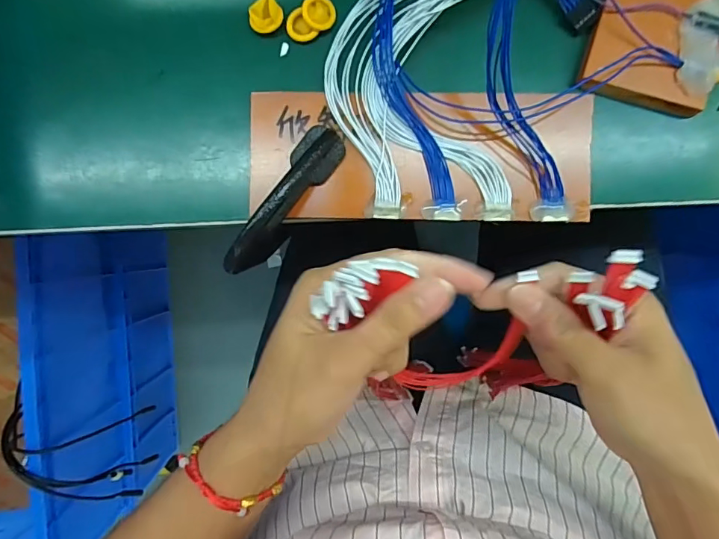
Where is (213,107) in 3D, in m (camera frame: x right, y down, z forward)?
(-0.089, -0.100, 0.278)

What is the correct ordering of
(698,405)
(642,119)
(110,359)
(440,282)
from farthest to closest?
(110,359), (642,119), (698,405), (440,282)

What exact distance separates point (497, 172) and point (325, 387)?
0.510 feet

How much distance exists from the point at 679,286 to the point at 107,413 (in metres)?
0.865

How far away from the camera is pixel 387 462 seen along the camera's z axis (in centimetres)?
35.7

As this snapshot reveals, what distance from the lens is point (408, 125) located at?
0.879 feet

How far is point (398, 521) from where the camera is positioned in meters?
0.258

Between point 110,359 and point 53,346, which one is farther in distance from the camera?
point 110,359

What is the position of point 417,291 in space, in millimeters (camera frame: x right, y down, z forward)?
(28, 10, 226)

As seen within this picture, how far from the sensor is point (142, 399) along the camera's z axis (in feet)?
2.849

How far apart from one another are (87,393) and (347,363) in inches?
25.54

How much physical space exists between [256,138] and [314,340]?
12.6 cm

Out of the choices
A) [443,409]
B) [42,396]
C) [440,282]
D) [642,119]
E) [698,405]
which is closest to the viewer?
[440,282]

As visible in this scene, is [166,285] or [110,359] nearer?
[110,359]

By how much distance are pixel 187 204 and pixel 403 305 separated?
154 mm

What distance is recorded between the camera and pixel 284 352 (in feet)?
0.773

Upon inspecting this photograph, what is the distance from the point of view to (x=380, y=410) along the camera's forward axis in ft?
1.342

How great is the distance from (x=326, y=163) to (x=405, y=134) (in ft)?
0.160

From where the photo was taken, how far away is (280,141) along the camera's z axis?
27.1 centimetres

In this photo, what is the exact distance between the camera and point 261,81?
0.277 m

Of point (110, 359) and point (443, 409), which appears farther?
point (110, 359)

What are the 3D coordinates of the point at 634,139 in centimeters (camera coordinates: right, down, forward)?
(16.4, -7.8, 28.4)

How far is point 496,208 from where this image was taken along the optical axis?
0.877ft
